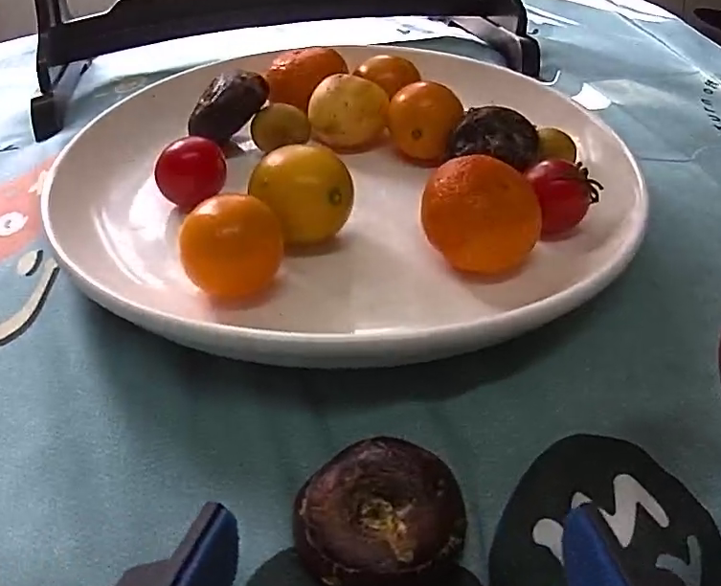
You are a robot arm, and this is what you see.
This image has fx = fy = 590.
Question: depth check: the surface at column 578, row 32 beyond the surface at column 355, row 561? Write 1 for yes and 0 for no.
Answer: 1

Question: How far back from the lens is the surface at column 158, row 492? A rough figure will do. Answer in a sentence.
Answer: I'd estimate 15 centimetres.

Question: Give the depth of the surface at column 136, row 373 relative to the camera. A rough figure will do. Tell me briefly.
Answer: 18 centimetres, roughly.

